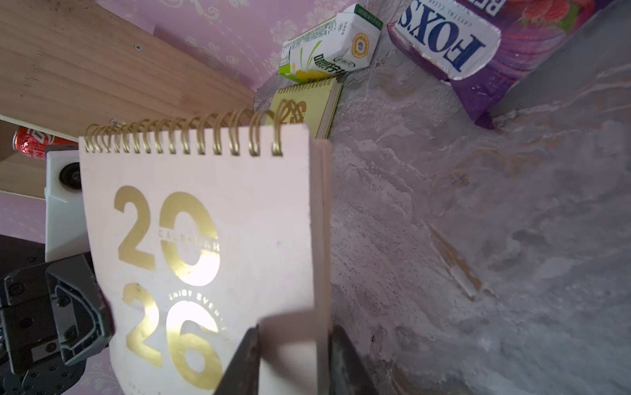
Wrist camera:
Question: Between the green-white carton at (331,44) and point (99,208), which is at greater depth?
Answer: green-white carton at (331,44)

Question: Please report the distance between the lens and point (523,94). In centimetres, please.
Answer: 18.3

Question: Could you tell me how far apart the green-white carton at (331,44) and point (470,71) really are, in centimetres?
Answer: 14.7

Question: Tell me the distance from the viewpoint to point (470,71). In centimetres, please.
Answer: 18.4

Question: Give the depth of point (140,23) relative to the camera. In centimetres, please.
Answer: 41.8

Question: Point (233,100) is how far from the camera, in centimetres?
Answer: 48.9

Question: Could you estimate how far point (496,261) is from the camera, in centimetres?
Answer: 17.4

